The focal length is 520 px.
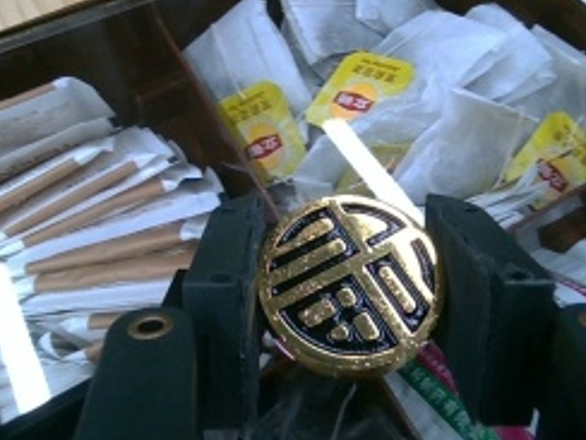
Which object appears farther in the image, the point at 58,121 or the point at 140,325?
the point at 58,121

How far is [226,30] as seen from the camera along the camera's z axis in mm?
180

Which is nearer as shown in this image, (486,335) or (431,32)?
(486,335)

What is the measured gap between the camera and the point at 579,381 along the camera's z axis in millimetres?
60

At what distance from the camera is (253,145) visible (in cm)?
17.5

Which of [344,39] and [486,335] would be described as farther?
[344,39]

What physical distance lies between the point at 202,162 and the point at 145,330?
0.356 feet

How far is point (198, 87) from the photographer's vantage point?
16.3cm

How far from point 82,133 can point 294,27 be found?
0.08 meters

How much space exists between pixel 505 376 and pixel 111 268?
0.347 ft

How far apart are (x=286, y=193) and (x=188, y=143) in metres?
0.04

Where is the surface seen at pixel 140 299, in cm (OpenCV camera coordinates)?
(-3.8, 2.0, 13.2)

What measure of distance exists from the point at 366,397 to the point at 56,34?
5.57 inches

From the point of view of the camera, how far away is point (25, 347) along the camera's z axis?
0.408 feet

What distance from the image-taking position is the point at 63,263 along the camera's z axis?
0.14 meters

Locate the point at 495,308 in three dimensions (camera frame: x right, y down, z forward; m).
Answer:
(0.027, 0.012, 0.069)

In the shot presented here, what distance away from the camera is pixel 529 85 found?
16.6 centimetres

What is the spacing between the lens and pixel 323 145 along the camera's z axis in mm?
145

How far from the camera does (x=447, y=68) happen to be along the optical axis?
0.533ft

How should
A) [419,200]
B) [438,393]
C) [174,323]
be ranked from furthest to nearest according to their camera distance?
[419,200]
[438,393]
[174,323]

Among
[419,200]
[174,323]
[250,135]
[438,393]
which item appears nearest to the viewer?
[174,323]

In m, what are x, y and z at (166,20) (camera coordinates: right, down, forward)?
(-0.044, -0.069, 0.178)
